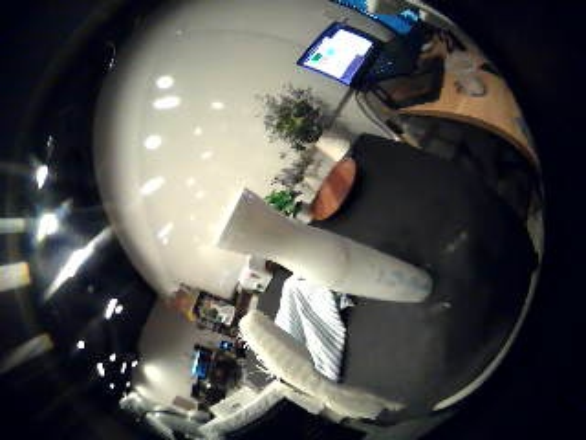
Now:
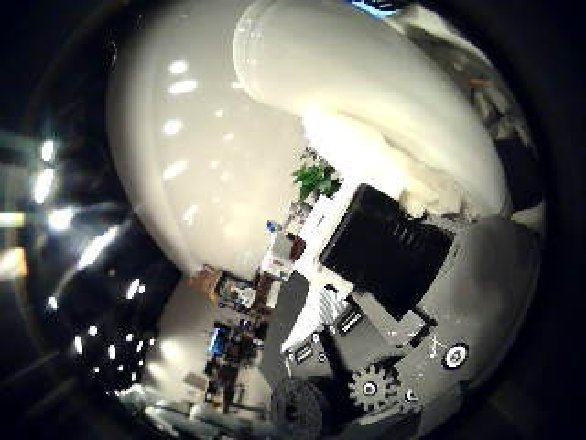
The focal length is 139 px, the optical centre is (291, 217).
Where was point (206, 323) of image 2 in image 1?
[186, 347]
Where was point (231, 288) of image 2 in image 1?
[210, 307]
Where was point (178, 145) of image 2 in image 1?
[159, 164]
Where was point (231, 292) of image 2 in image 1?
[210, 310]
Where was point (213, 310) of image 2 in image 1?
[192, 333]
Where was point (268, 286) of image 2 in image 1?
[247, 302]
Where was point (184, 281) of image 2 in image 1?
[160, 302]
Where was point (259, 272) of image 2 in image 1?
[237, 289]
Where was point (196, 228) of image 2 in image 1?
[172, 246]
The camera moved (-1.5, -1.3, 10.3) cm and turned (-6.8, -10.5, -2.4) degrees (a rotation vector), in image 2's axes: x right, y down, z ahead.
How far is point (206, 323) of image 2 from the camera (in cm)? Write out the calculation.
Same point in image 1: (186, 347)
Lens distortion: too large to triangulate
Depth ~ 418.4 cm
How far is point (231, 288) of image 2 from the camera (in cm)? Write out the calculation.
Same point in image 1: (210, 307)
Lens distortion: too large to triangulate
Depth ~ 138.0 cm
